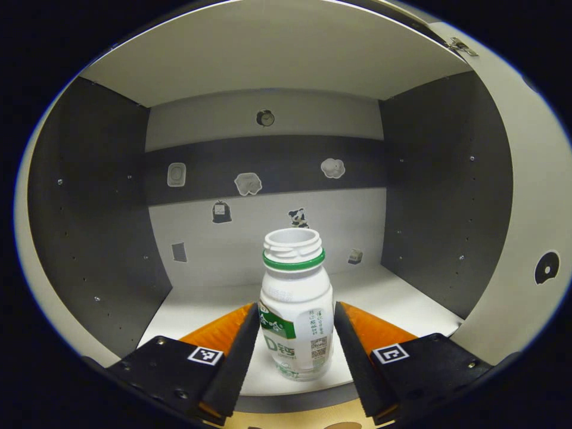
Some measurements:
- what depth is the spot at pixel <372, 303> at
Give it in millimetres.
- The camera is 275 mm from the spot at pixel <372, 303>.
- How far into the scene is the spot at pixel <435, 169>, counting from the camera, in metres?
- Estimated at 0.227 m.
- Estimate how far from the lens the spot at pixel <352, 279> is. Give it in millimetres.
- Roughly 369 mm.
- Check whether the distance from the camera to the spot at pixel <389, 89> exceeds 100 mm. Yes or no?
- yes
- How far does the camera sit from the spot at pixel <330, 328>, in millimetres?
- Maybe 108 mm.
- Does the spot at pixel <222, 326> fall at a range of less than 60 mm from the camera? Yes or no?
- no
